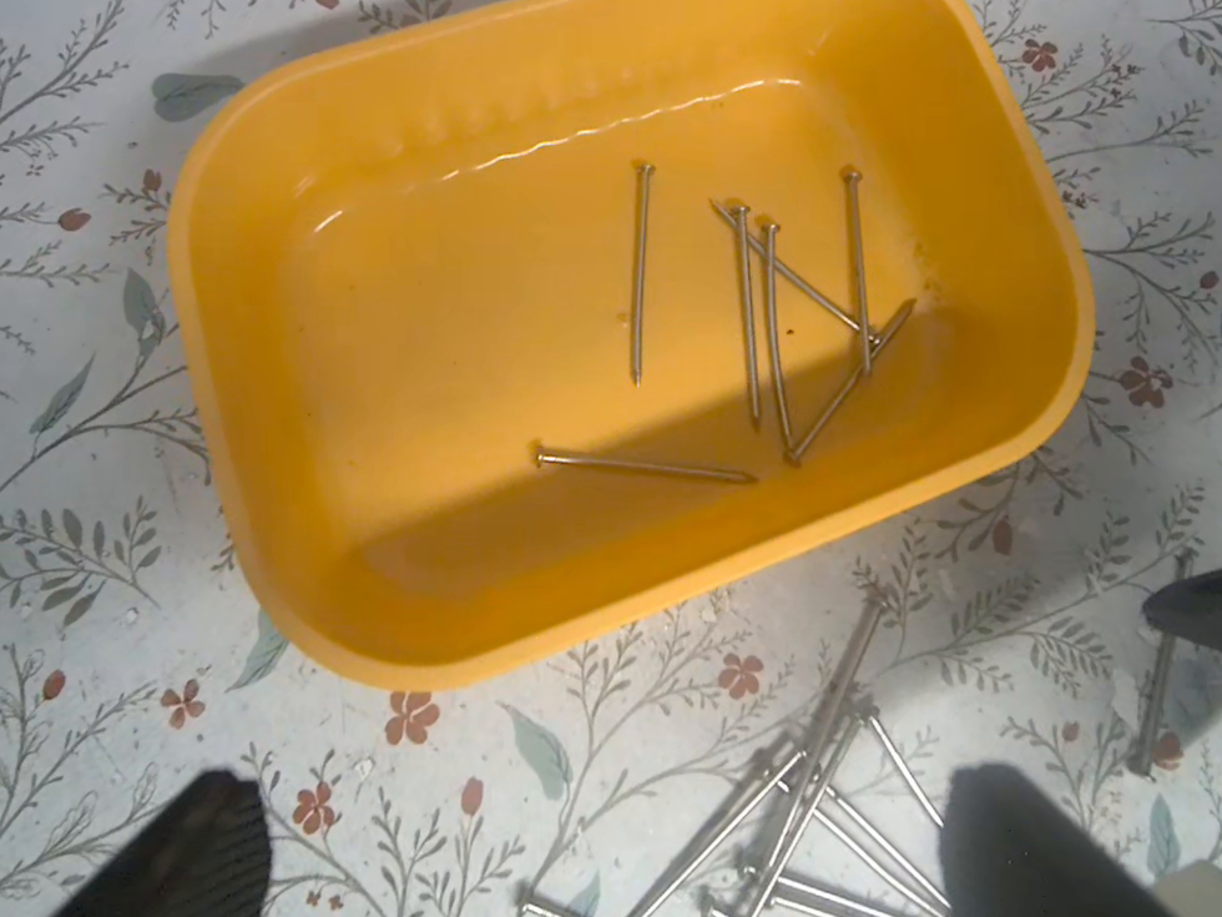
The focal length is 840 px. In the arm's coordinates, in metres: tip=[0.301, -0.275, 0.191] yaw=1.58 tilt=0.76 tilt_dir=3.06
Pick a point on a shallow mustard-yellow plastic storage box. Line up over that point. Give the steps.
Shallow mustard-yellow plastic storage box: pixel (1024, 235)
Spot straight below the gripper: (545, 676)
Gap right in the picture ≈ 0.140 m
Gap up in the picture ≈ 0.120 m
Picture right, in the arm's axes = (cos(yaw), sin(yaw)) = (cos(1.58), sin(1.58)) = (-0.009, 1.000)
Picture up, in the arm's axes = (-sin(yaw), cos(yaw)) = (-1.000, -0.009)
Move = gap right × picture right + gap up × picture up = 0.140 × (-0.009, 1.000) + 0.120 × (-1.000, -0.009) = (-0.121, 0.139) m
Target = tip + move = (0.301, -0.275) + (-0.121, 0.139) = (0.180, -0.136) m
Length of the move = √((-0.121)² + 0.139²) = 0.184 m
Already lined up (within 0.02 m)? 0.184 ≥ 0.02, so no
